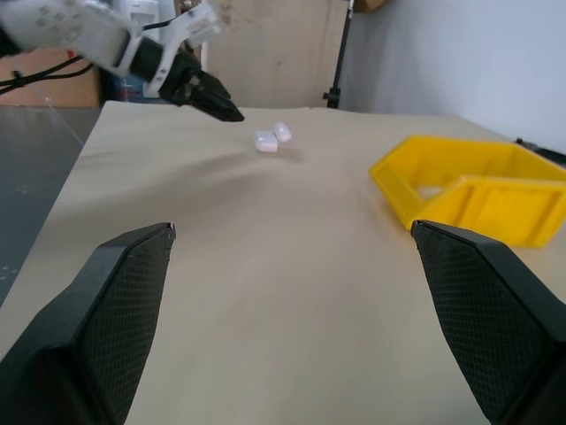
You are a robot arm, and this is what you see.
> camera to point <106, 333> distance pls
about 62 mm
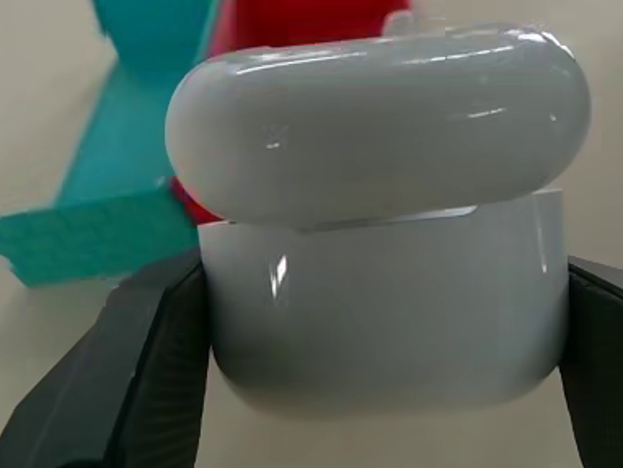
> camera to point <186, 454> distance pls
about 81 mm
